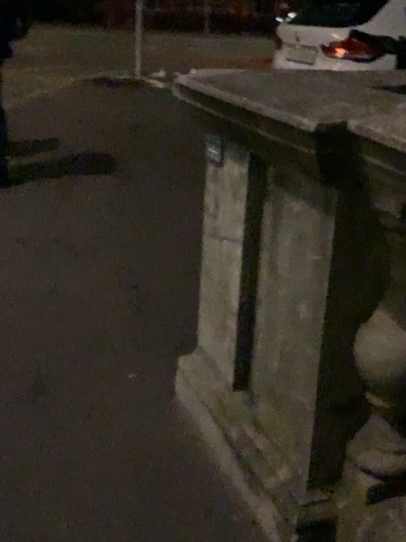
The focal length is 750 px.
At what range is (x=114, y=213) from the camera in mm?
4399

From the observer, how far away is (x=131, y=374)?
2.60 meters

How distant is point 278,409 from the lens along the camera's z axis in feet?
6.08

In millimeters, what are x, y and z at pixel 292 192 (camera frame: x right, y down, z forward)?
(195, -172, 1633)

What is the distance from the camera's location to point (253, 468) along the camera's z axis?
1.92 m

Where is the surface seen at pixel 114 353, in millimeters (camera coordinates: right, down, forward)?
(-324, 298, 2743)

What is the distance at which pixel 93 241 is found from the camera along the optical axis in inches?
154

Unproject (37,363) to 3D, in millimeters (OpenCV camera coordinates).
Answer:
(-580, 323, 2640)

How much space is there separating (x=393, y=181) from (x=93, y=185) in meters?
3.76

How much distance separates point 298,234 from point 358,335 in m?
0.25

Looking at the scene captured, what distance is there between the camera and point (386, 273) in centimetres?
159

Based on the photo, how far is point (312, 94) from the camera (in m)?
1.54

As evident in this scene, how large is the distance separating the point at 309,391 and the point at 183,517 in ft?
1.78

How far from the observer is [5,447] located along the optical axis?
2178 mm

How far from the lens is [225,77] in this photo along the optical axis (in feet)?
5.91

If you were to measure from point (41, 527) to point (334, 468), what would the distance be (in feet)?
2.42
